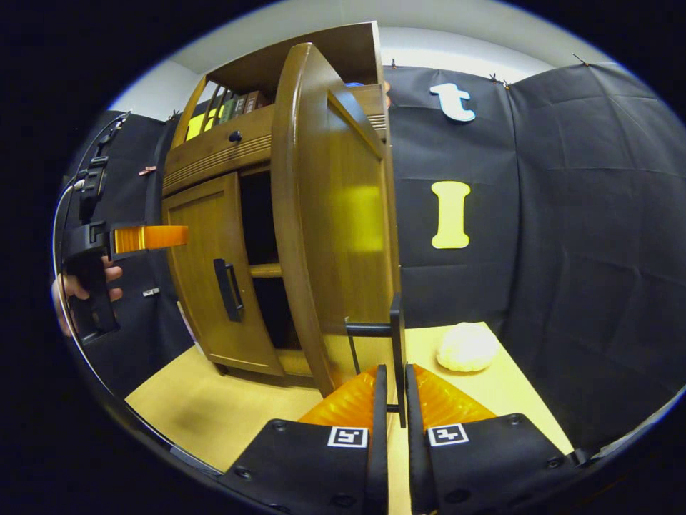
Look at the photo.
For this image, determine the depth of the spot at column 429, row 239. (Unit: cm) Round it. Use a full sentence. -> The depth of the spot at column 429, row 239 is 88 cm.
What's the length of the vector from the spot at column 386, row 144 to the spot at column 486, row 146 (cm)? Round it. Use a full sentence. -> The straight-line distance between the spot at column 386, row 144 and the spot at column 486, row 146 is 77 cm.
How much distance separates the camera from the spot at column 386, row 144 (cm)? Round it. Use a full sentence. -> The picture puts the spot at column 386, row 144 at a depth of 32 cm.
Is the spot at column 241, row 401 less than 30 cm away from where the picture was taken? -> no
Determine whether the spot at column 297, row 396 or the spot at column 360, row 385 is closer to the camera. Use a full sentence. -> Weighing the spot at column 297, row 396 against the spot at column 360, row 385 for camera distance, the nearer is the spot at column 360, row 385.
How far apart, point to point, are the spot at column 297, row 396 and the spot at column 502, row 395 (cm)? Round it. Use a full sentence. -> The estimated distance from the spot at column 502, row 395 to the spot at column 297, row 396 is 51 cm.
